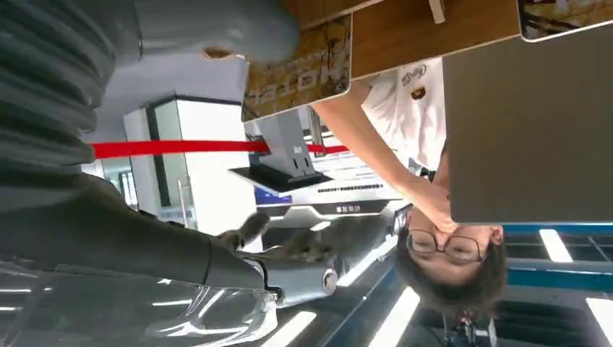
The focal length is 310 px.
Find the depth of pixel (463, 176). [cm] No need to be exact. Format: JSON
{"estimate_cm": 23}
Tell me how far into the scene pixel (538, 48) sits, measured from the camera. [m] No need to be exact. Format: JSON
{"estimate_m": 0.22}
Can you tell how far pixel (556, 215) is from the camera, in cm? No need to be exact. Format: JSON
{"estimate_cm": 20}
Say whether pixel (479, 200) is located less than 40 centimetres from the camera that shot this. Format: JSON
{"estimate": true}
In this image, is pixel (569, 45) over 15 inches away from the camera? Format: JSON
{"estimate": false}
